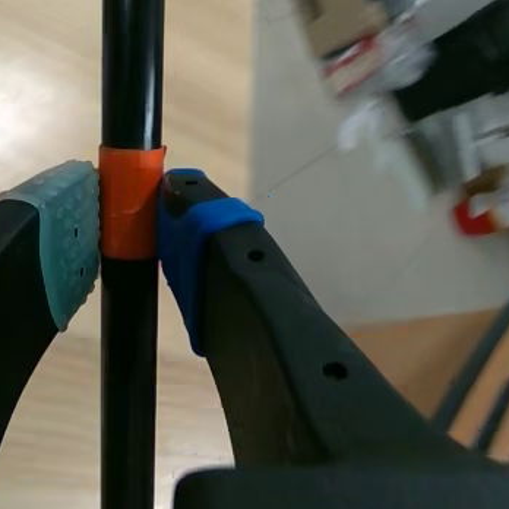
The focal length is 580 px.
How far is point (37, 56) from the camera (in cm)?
38.3
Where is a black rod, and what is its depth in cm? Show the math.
Location: (132, 12)
Endpoints: (98, 173), (161, 174)
Apparent size = sqrt((161 - 98)^2 + (174 - 173)^2) = 63 px
Actual size ≈ 1.3 cm
Distance from the camera = focal length * actual size / apparent size = 580 * 1.3 / 63 = 12.0 cm
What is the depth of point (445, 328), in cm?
82.1
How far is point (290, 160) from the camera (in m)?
1.781
